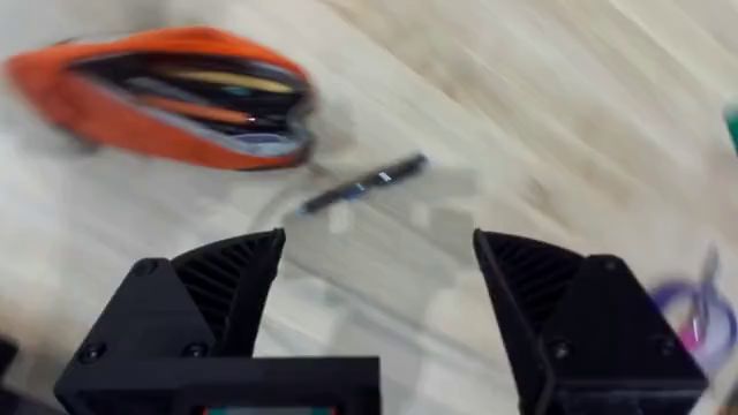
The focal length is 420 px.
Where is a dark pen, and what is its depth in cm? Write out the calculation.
Location: (385, 176)
Edges: (298, 211), (426, 160)
Size in the image = sqrt((426 - 298)^2 + (211 - 160)^2) = 138 px
Actual size ≈ 13.9 cm
Distance from the camera = focal length * actual size / size in the image = 420 * 13.9 / 138 = 42.3 cm
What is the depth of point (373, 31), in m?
0.410
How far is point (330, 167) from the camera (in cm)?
41.6
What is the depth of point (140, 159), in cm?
38.7
